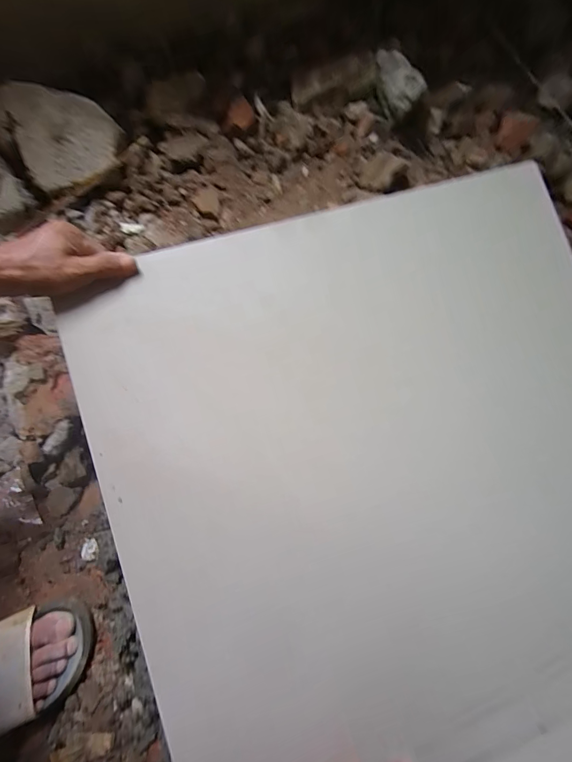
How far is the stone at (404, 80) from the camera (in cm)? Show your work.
Endpoints: (396, 49), (396, 121)
Physical size: about 12.2 cm
Apparent size = 121 - 49 = 72 px
Focal length: about 330 px
Distance from the camera = focal length * physical size / apparent size = 330 * 12.2 / 72 = 55.9 cm
